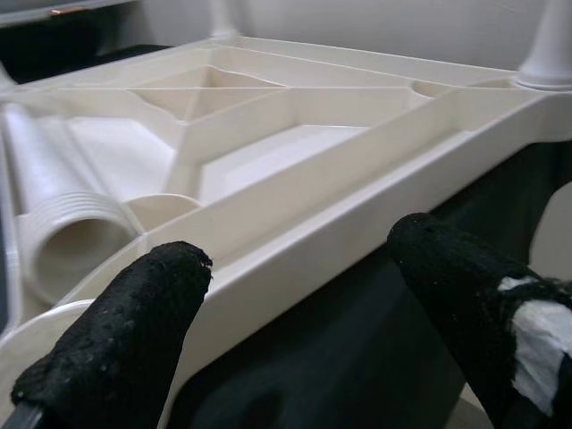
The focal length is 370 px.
- Find the real distance, not the image one, between the point at (66, 82) and the point at (70, 210). A rough figure will do.
- About 398 millimetres apart.
- nearer the camera? the point at (439, 188) or the point at (70, 210)
- The point at (70, 210).
- Camera-to-point at (148, 305) range? A rough figure will do.
- It's 69 millimetres away.
